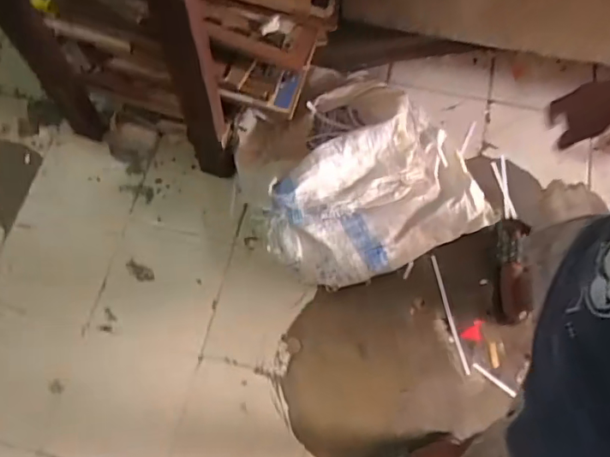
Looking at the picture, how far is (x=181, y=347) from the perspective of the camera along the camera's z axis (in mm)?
1287

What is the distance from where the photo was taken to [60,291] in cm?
133.5

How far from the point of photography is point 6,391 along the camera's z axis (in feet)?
4.072

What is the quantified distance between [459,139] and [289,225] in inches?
23.08

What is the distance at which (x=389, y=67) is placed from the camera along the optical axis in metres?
1.576

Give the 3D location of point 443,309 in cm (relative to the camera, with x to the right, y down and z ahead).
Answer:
(35.2, 20.6, 132.0)

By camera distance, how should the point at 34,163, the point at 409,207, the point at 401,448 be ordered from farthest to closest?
1. the point at 34,163
2. the point at 409,207
3. the point at 401,448

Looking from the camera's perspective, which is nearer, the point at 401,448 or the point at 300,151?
the point at 401,448

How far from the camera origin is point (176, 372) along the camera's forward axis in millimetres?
1263

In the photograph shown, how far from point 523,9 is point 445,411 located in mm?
995

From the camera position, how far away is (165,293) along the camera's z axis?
1329 millimetres

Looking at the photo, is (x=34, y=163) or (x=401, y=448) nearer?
(x=401, y=448)

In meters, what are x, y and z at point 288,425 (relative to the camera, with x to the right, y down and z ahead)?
(-0.039, 0.465, 1.221)

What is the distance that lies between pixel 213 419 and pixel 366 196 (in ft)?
2.096

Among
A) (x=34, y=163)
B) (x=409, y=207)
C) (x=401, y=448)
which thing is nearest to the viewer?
(x=401, y=448)

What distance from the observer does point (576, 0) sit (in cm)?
123.9

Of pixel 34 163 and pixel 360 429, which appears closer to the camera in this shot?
pixel 360 429

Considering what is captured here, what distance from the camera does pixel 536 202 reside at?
1430 mm

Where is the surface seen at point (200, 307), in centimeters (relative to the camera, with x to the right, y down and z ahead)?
(-26.7, 20.1, 131.9)

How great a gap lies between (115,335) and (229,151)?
1.772 ft

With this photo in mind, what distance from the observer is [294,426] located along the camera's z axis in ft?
4.005

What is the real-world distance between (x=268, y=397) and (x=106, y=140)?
852mm

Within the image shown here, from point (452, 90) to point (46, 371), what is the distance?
133.4 cm
